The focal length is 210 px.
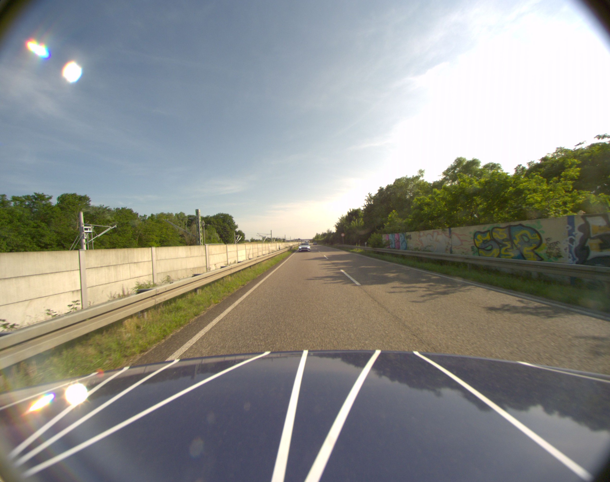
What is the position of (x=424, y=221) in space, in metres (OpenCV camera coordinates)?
(10.34, -1.92, 18.66)

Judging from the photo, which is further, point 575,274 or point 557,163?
point 557,163

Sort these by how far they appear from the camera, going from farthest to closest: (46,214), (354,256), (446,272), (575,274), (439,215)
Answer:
(46,214)
(354,256)
(439,215)
(446,272)
(575,274)

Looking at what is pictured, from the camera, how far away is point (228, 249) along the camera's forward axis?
31.5m

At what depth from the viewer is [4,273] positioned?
8.24 m

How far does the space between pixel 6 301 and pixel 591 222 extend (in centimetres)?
2055

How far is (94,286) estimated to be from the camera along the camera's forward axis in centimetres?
1163

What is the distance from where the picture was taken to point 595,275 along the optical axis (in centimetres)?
481

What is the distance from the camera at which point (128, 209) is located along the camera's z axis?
78.6m

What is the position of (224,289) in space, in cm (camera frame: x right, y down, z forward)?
(-283, 158, 738)

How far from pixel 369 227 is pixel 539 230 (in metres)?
27.1

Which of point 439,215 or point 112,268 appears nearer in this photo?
point 112,268

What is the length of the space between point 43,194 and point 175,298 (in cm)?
6142

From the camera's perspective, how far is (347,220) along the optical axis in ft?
178

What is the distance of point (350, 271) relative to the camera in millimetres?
10720

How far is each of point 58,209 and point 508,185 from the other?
202 ft

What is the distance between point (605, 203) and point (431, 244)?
24.7ft

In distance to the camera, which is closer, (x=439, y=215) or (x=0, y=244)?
(x=439, y=215)

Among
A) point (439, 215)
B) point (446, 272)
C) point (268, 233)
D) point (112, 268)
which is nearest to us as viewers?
point (446, 272)

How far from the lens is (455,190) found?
11.4 m

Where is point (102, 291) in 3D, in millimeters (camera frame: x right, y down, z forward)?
(-11460, 2681, 12058)

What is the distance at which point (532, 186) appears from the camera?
26.9 feet

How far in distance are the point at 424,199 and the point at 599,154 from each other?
12983 millimetres
